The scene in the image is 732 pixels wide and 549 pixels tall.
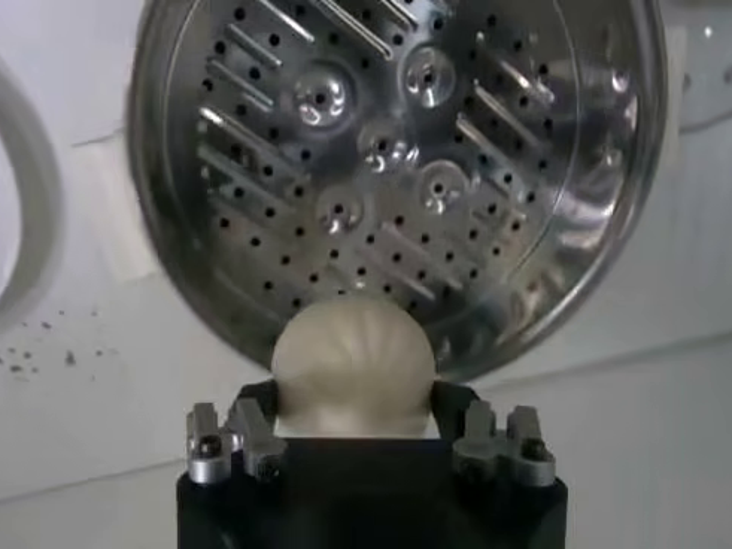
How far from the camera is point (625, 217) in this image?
310mm

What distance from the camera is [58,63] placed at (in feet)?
1.308

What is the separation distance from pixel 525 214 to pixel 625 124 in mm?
86

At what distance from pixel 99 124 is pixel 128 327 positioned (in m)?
0.201

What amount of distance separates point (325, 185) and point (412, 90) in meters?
0.084

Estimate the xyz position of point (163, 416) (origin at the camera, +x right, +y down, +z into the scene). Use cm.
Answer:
(-22.8, 16.0, 53.2)

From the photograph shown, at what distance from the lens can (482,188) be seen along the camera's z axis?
358mm

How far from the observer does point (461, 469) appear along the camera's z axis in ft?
0.506

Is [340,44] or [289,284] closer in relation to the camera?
[340,44]

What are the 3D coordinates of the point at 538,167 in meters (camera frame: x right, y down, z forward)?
(0.124, -0.077, 0.361)

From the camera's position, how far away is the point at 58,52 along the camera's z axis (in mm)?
396

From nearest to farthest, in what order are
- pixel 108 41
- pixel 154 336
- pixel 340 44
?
pixel 340 44
pixel 108 41
pixel 154 336

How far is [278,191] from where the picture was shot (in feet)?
1.086

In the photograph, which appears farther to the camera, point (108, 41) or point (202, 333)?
point (202, 333)

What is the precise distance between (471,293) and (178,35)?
0.263 meters

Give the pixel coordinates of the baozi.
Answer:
(352, 363)

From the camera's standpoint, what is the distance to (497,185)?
0.360m

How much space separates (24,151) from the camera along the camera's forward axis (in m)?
0.415
